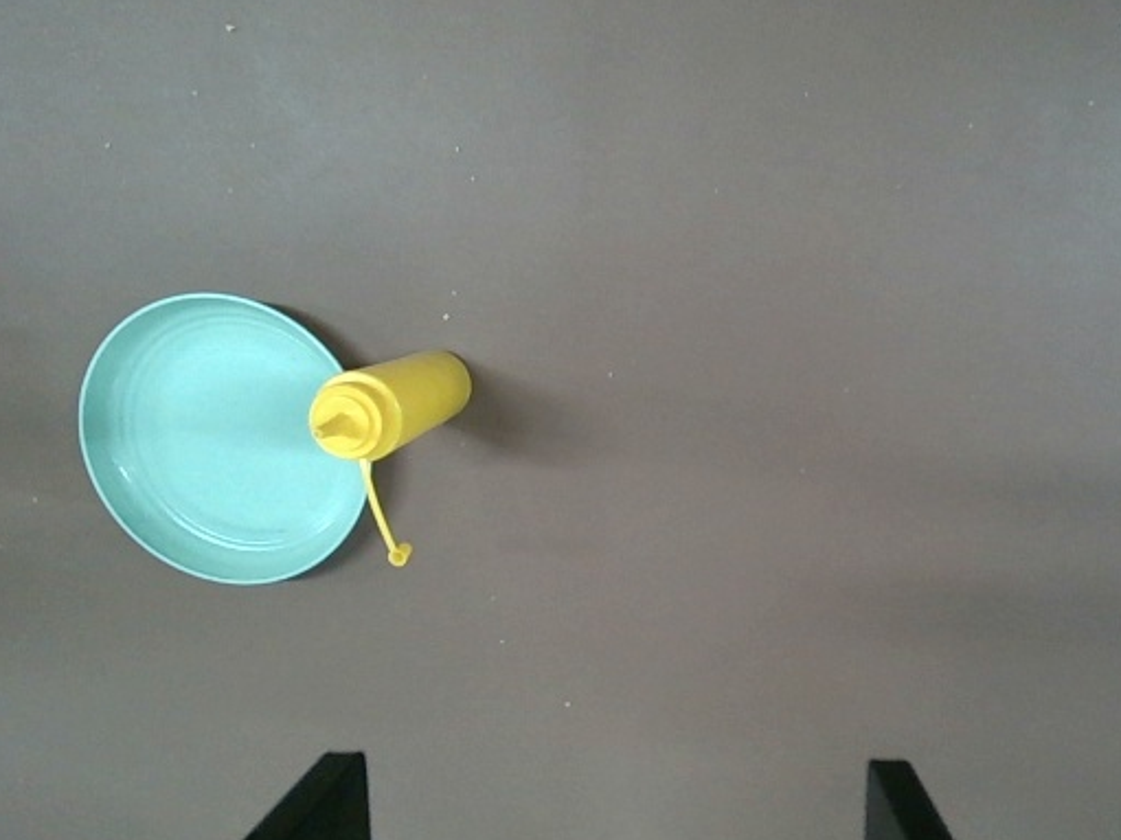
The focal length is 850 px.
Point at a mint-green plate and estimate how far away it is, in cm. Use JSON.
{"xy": [205, 463], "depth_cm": 58.7}
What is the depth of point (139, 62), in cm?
53.3
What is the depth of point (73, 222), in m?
0.559
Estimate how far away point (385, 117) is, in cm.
53.4
